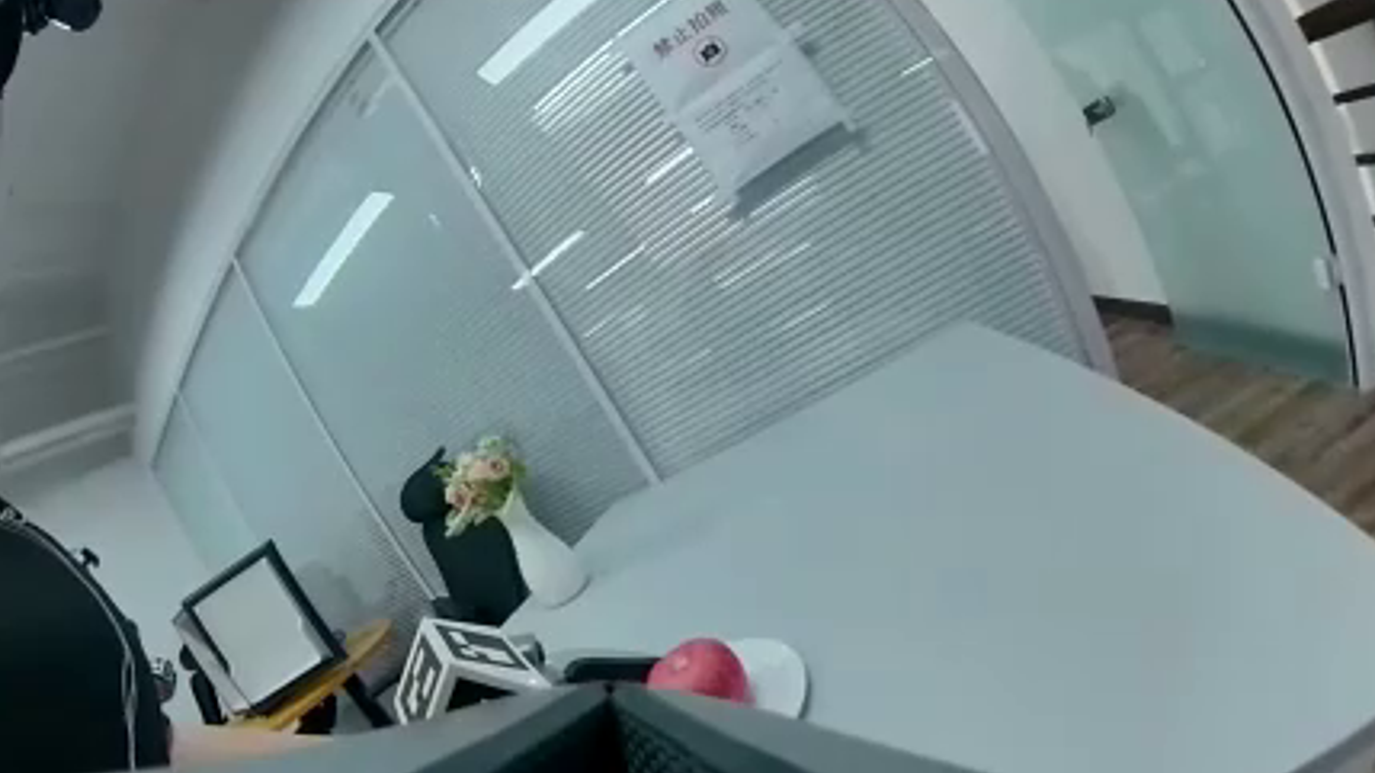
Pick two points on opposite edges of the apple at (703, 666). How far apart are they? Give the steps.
True size ~ 6.4 cm
Endpoints: (661, 659), (746, 674)
Apparent size = sqrt((746 - 661)**2 + (674 - 659)**2) = 86 px
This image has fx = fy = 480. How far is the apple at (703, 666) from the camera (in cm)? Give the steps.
Distance = focal length * true size / apparent size = 480 * 6.4 / 86 = 35.7 cm
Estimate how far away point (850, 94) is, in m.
0.851
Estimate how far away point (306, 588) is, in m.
2.312
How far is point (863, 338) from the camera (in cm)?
102.3
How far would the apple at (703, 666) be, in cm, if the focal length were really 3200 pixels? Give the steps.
Distance = focal length * true size / apparent size = 3200 * 6.4 / 86 = 238.1 cm
